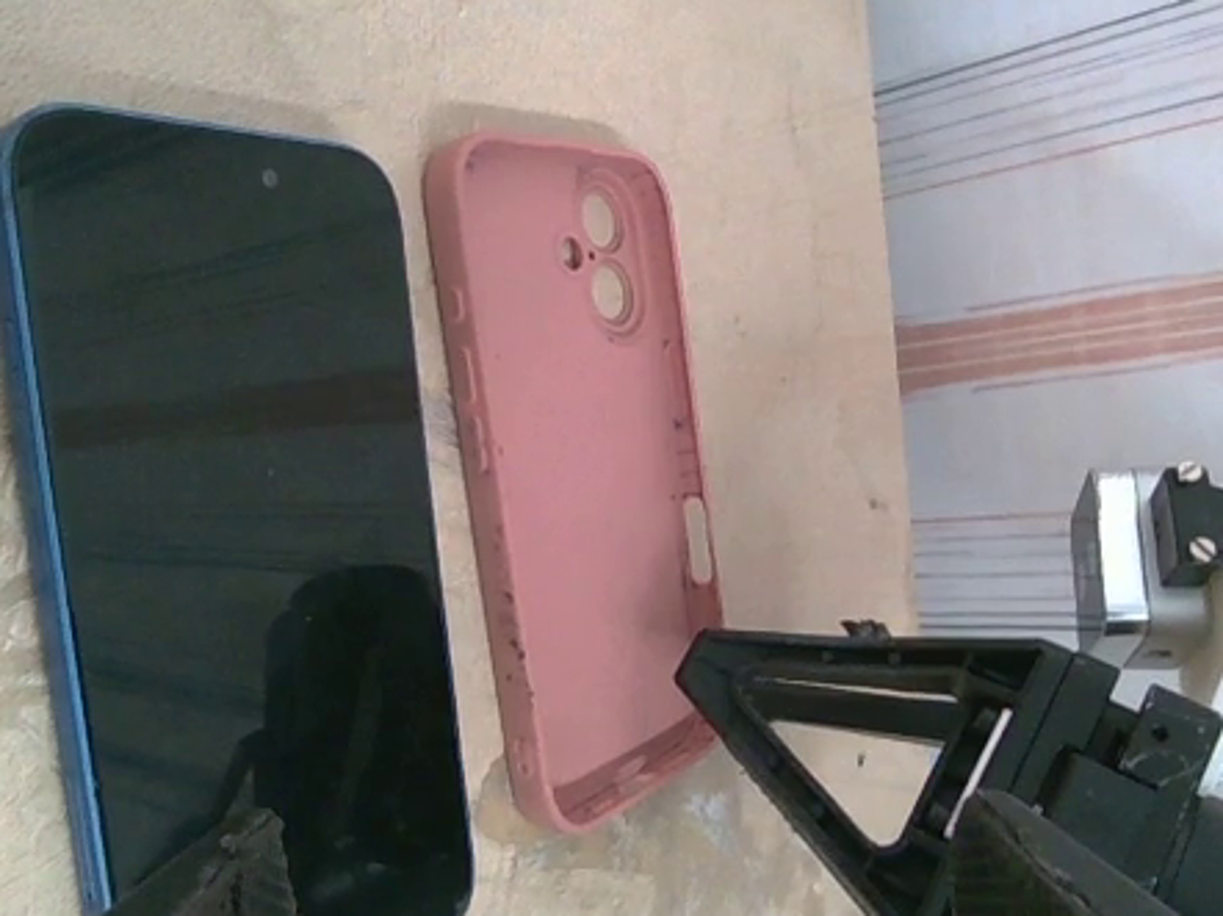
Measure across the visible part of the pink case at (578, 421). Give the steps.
True size ~ 15.4 cm
Endpoints: (537, 142), (634, 799)
Apparent size = sqrt((634 - 537)**2 + (799 - 142)**2) = 664 px
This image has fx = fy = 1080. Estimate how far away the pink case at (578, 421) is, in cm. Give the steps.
Depth = focal length * true size / apparent size = 1080 * 15.4 / 664 = 25.0 cm
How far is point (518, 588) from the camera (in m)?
0.23
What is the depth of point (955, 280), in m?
0.46
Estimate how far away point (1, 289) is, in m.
0.15
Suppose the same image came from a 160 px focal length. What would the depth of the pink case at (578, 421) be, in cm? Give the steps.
Depth = focal length * true size / apparent size = 160 * 15.4 / 664 = 3.7 cm
